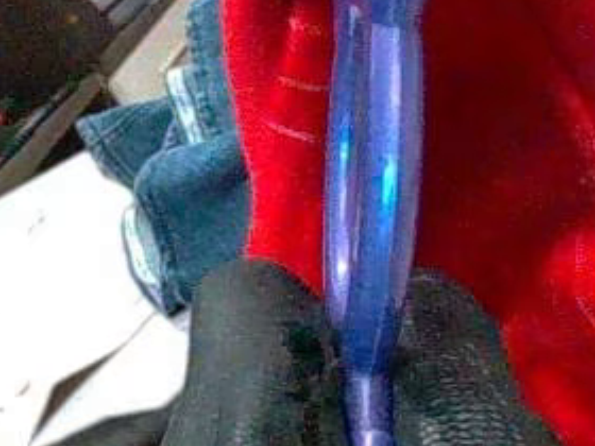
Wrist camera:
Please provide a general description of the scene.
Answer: Two dark gripper fingers are at the bottom of the view, with a glossy blue-purple object between them. Behind it lies a large expanse of red fabric, with folded blue denim to the left. A bright white surface is visible at the lower left, and a dark area occupies the upper left corner.
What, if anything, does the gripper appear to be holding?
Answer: The gripper appears to be holding a shiny, translucent blue-purple object between its dark fingers.
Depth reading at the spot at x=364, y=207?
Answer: 71 millimetres
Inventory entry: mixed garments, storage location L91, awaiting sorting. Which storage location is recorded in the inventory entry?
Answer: The recorded storage location is L91.
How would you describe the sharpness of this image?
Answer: The image is rather soft and grainy, with little fine detail.
